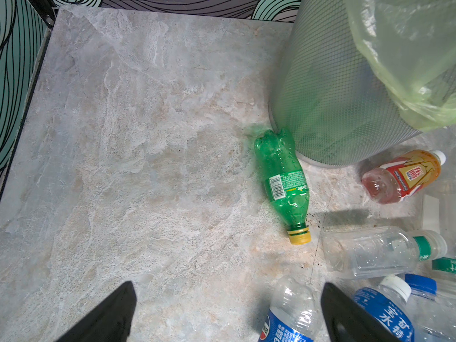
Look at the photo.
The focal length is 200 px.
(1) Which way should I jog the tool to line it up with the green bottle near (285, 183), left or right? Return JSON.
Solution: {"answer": "right"}
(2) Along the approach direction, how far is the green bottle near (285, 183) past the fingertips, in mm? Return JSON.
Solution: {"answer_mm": 180}
